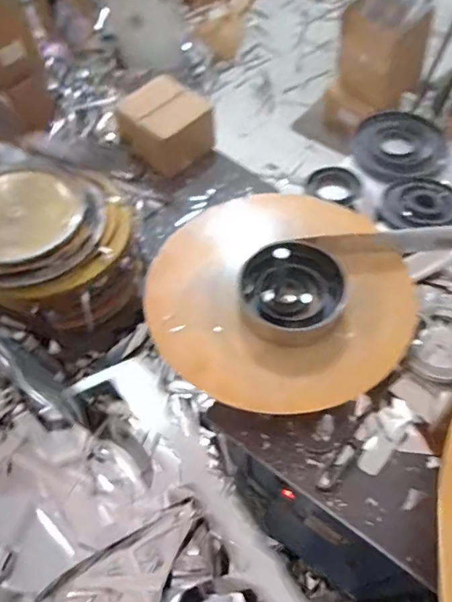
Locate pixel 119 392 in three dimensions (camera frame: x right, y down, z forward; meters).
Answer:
(-0.325, 0.295, 1.499)

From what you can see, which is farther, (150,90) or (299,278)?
(150,90)

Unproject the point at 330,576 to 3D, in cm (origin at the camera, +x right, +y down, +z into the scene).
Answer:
(27.2, 71.6, 112.4)

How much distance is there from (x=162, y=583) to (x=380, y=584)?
568 millimetres

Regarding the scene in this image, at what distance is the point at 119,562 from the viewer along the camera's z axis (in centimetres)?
120.4

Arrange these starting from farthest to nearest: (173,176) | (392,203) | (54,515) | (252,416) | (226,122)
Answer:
(226,122)
(173,176)
(54,515)
(392,203)
(252,416)

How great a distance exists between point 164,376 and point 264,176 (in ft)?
3.204

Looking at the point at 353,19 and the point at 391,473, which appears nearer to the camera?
the point at 391,473

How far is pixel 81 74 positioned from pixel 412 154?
6.325 ft

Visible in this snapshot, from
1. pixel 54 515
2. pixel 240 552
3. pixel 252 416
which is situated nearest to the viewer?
pixel 252 416

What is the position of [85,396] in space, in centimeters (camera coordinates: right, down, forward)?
(-42.4, 30.5, 149.1)

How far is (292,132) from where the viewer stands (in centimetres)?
220.6

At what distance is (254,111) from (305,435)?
1.907 m

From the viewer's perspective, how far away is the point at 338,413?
0.659 metres

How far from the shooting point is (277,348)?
684 millimetres

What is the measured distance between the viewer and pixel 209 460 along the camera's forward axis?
4.387ft

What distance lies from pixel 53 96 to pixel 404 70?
1.492m

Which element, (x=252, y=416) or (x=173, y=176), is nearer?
(x=252, y=416)

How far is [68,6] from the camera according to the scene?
247.3cm

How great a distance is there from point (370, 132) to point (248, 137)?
1.273 m

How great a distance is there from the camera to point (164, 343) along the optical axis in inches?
26.89

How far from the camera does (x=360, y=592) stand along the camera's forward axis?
1.101 m

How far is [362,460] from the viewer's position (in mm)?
621
